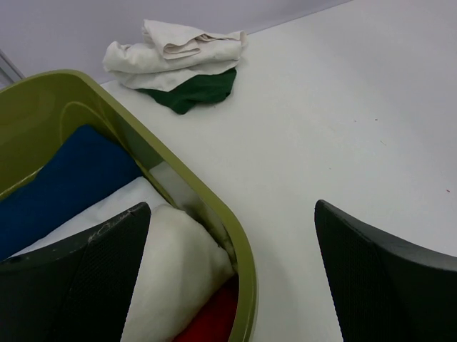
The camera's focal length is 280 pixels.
Prompt: How much farther forward along the approach axis is the green cloth at (203, 88) than the fingertips? No need to be exact.
Response: 350 millimeters.

Prompt: What's the z-distance of the white cloth at (184, 266) from the camera? No need to be exact.
Response: 204 millimeters.

Prompt: What's the sideways correction so the jaws line up with the green cloth at (203, 88)? No need to be exact.
Response: Left 48 millimeters.

Prompt: The white cloth at (184, 266) sideways from the fingers: how far? No need to be exact.
Response: Left 33 millimeters.

